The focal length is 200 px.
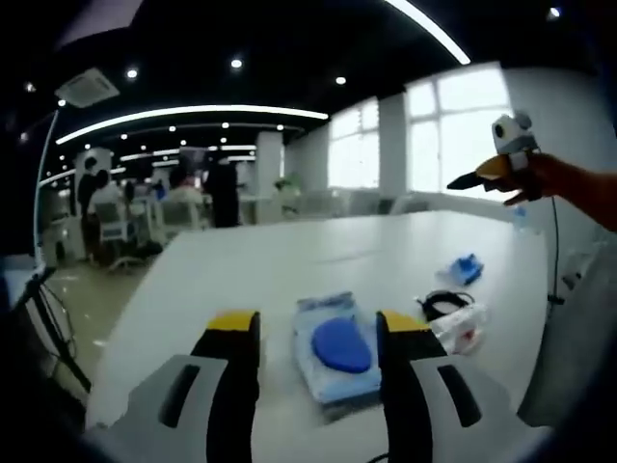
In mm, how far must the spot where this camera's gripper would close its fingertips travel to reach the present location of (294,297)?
284

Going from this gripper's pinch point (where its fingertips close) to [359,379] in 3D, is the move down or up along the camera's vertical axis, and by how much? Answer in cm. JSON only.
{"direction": "down", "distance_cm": 12.8}

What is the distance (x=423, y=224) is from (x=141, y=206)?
373.0cm

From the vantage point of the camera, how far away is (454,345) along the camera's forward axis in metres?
0.183

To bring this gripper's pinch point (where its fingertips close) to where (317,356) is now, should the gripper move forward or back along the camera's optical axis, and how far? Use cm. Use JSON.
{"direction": "forward", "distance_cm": 10.2}

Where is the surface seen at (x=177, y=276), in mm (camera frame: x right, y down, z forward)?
(-363, 130, 434)

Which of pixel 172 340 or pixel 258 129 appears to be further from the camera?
pixel 258 129

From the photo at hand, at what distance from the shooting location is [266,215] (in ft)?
10.410

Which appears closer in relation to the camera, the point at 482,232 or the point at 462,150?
the point at 482,232

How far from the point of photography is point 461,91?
1.758m

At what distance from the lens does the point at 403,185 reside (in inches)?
117.64

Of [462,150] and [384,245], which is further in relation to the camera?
[462,150]

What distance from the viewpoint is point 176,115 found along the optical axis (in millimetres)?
3522

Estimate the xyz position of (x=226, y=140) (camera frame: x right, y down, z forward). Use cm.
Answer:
(-298.9, -283.6, 586.3)

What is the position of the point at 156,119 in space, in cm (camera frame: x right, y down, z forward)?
(-396.3, -265.4, 336.8)

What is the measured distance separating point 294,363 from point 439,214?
5.962 ft

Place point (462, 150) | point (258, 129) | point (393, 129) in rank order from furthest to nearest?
1. point (258, 129)
2. point (393, 129)
3. point (462, 150)

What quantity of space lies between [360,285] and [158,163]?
734.7 centimetres

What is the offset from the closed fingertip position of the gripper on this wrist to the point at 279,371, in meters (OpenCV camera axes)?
(-0.044, 0.130, 0.081)

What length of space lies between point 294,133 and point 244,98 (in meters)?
2.692

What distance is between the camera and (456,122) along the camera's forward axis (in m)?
1.987

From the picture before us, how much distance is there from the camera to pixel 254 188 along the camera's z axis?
612.7 cm

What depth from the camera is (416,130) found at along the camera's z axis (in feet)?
8.580

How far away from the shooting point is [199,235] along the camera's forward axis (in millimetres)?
847

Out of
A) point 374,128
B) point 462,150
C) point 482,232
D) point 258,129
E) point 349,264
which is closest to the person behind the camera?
point 349,264

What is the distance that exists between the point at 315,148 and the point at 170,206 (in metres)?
4.335

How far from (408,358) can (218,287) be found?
0.437 meters
